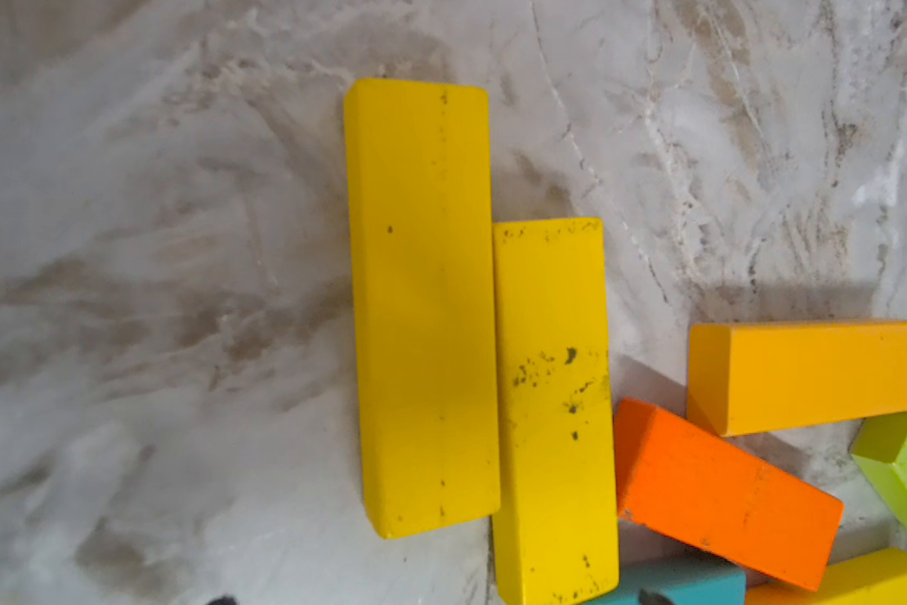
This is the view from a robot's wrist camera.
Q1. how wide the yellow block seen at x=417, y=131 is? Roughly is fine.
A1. Approximately 32 mm.

